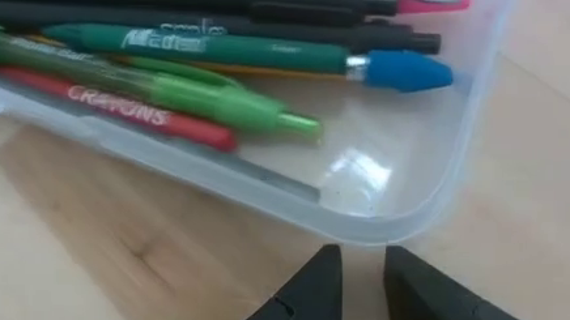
The distance separating the black pen seen at (156, 0) and the green pen seen at (166, 81) is roughly 2.7 centimetres.
By my estimate, the black pen seen at (156, 0) is 13.2 centimetres from the camera.
The surface at (72, 106) appears at a camera distance of 13.2 centimetres.
The camera sees the green pen seen at (166, 81) at a depth of 12.4 centimetres.
As the crow flies, the surface at (100, 99) to the red crayon seen at (128, 110) is 1.0 centimetres.
Along the camera's viewing axis, the red crayon seen at (128, 110) is 12.5 centimetres out.
The photo places the surface at (174, 291) at a depth of 11.5 centimetres.
The distance of the surface at (396, 184) from the surface at (174, 291) is about 6.8 centimetres.
